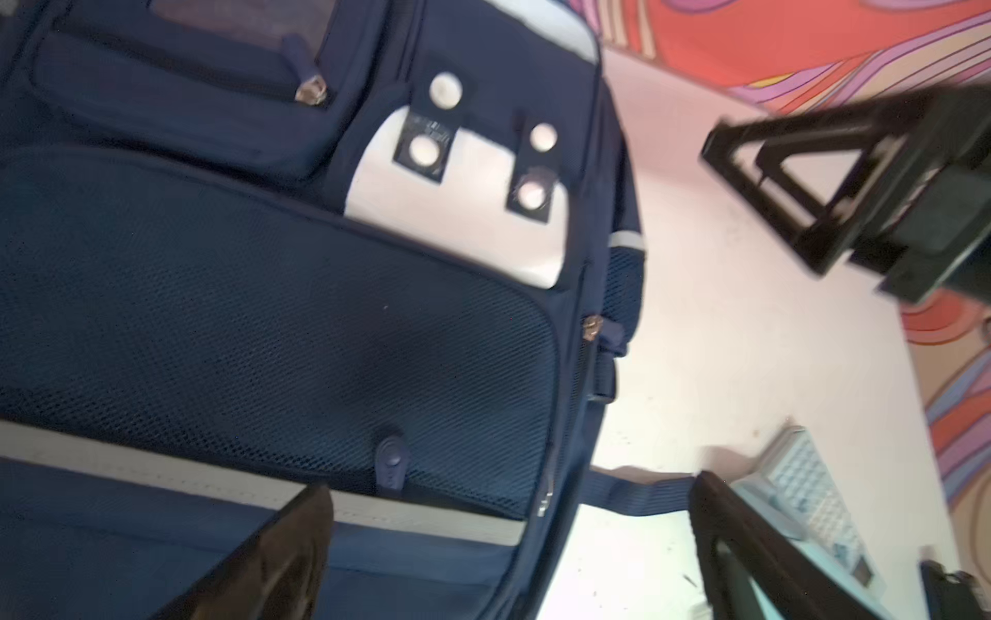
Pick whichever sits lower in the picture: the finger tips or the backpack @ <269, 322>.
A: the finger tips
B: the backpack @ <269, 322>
A

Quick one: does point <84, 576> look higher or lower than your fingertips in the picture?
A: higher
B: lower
B

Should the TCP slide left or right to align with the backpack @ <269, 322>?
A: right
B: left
B

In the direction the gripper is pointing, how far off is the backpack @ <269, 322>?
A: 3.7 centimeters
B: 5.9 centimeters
B

